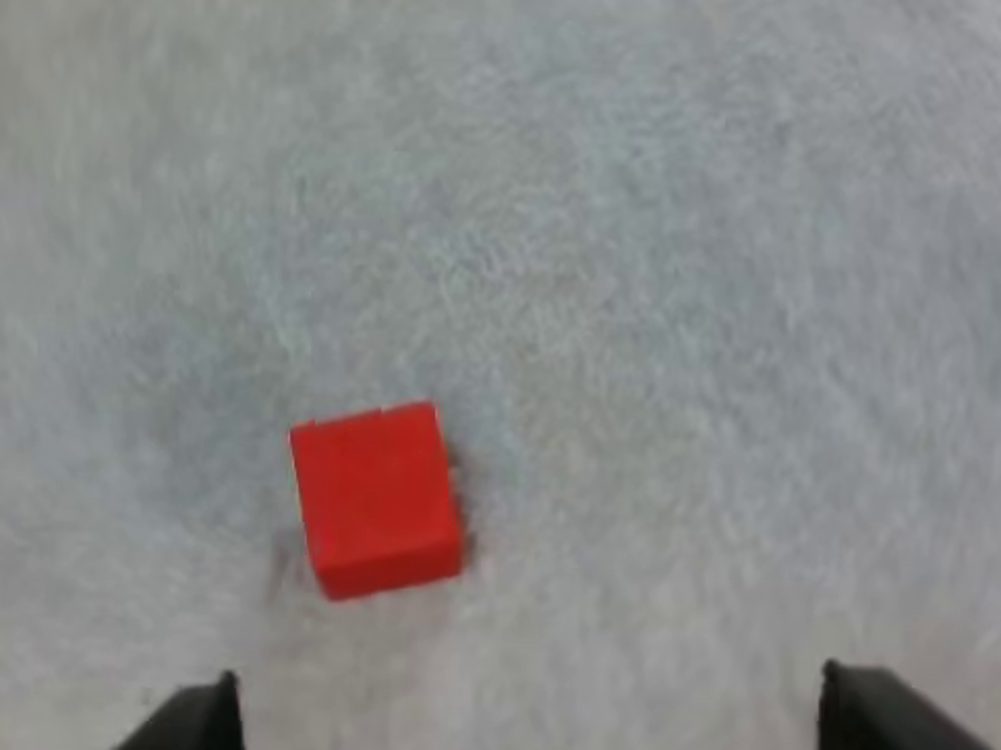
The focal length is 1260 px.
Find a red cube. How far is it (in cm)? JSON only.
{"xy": [378, 500], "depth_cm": 32.9}
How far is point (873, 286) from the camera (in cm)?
39.1
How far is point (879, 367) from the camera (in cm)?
38.1
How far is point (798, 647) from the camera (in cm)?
35.2
